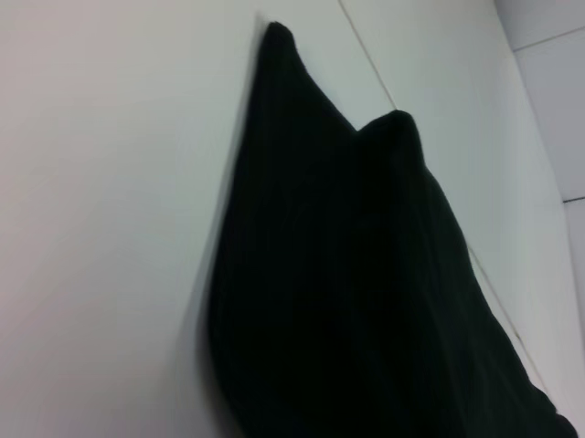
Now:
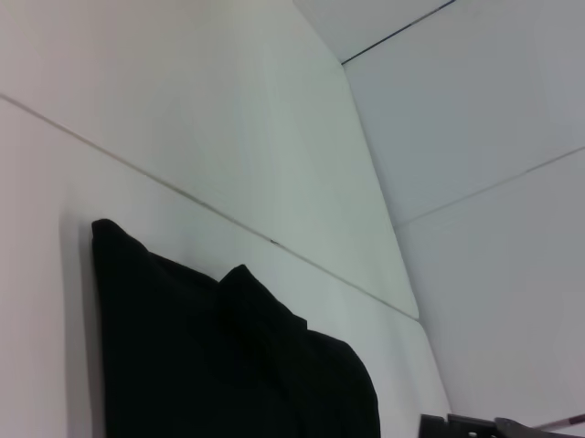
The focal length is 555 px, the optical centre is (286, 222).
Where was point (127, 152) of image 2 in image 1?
[447, 195]
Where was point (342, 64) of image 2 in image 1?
[564, 200]
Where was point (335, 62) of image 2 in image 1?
[559, 195]
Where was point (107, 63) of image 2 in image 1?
[445, 117]
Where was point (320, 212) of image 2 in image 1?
[544, 327]
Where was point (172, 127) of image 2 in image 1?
[470, 190]
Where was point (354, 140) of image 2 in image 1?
[567, 275]
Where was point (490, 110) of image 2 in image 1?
out of view
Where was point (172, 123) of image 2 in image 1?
[470, 187]
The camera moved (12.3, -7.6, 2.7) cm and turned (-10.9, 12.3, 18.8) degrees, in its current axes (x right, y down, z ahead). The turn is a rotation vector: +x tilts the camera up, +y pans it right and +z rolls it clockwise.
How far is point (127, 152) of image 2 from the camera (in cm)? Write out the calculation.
In image 1: (447, 195)
Lens distortion: small
With the camera's turn undone = (447, 195) rotated by (10.9, -12.3, -18.8) degrees = (294, 60)
Parallax in x = 294 - 127 = 167 px
Pixels from centre = 294 - 286 = 8 px
Depth = (focal length * move right - pixels from centre * move ahead) / parallax = (555 * 12.3 - 8 * 2.7) / 167 = (6826.5 - 21.6) / 167 = 6804.9 / 167 = 40.7 cm
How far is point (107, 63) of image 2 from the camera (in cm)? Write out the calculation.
In image 1: (445, 117)
Lens distortion: small
With the camera's turn undone = (445, 117) rotated by (10.9, -12.3, -18.8) degrees = (269, -20)
Parallax in x = 269 - 107 = 162 px
Pixels from centre = 269 - 286 = -17 px
Depth = (focal length * move right - pixels from centre * move ahead) / parallax = (555 * 12.3 - (-17) * 2.7) / 162 = (6826.5 - (-45.9)) / 162 = 6872.4 / 162 = 42.4 cm
